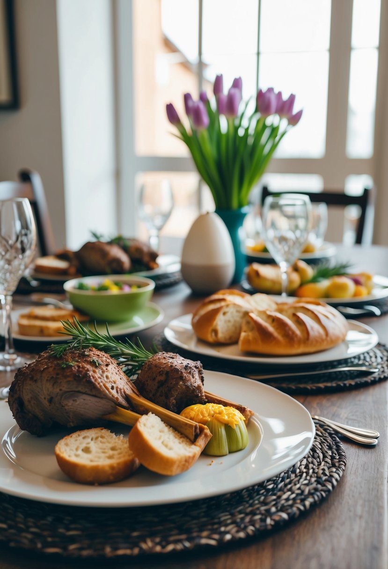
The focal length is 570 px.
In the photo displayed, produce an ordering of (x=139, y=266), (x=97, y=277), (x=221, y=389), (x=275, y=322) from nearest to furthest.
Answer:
1. (x=221, y=389)
2. (x=275, y=322)
3. (x=97, y=277)
4. (x=139, y=266)

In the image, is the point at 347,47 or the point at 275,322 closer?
the point at 275,322

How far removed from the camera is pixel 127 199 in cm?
403

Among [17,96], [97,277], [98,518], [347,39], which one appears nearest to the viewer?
[98,518]

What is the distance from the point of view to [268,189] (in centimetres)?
275

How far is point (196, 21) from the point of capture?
3.54 metres

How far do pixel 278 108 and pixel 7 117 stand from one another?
110 inches

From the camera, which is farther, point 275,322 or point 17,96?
point 17,96

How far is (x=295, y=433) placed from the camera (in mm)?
635

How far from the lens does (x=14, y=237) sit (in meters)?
0.99

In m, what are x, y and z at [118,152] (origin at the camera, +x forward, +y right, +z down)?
(3.99, -0.53, -0.91)

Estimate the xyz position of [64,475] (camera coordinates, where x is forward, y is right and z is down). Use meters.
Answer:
(0.57, -0.13, 0.19)

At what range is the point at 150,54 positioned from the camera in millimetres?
3801

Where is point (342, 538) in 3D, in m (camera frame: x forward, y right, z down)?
(0.51, 0.13, 0.23)

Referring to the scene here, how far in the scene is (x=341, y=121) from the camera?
3244mm

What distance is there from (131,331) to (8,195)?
1342 mm

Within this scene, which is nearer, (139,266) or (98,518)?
(98,518)

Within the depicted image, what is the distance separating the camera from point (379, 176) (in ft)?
10.6

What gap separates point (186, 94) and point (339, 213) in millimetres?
1935

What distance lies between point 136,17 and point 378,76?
164cm

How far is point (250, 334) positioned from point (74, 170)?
2.99 metres

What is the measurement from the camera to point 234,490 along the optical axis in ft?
1.71

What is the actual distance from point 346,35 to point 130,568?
10.6 ft
